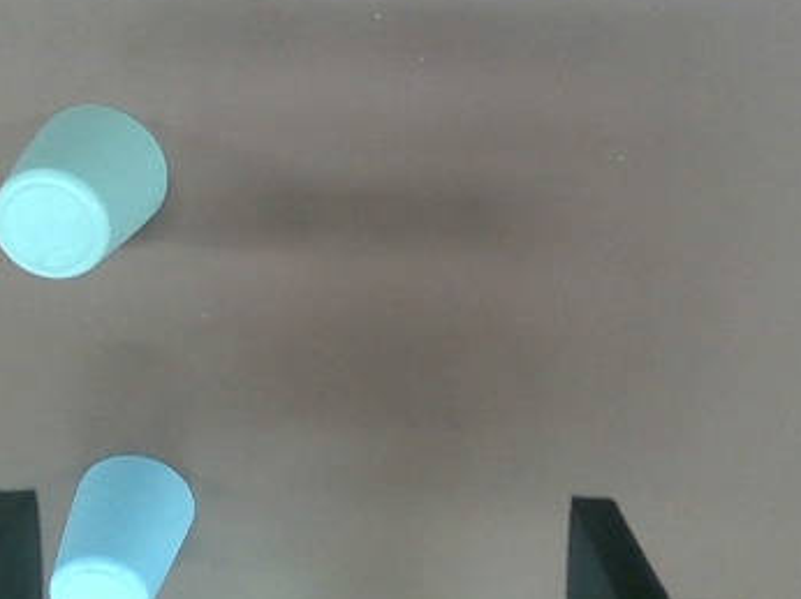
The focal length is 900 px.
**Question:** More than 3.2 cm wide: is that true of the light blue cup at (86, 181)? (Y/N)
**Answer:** Y

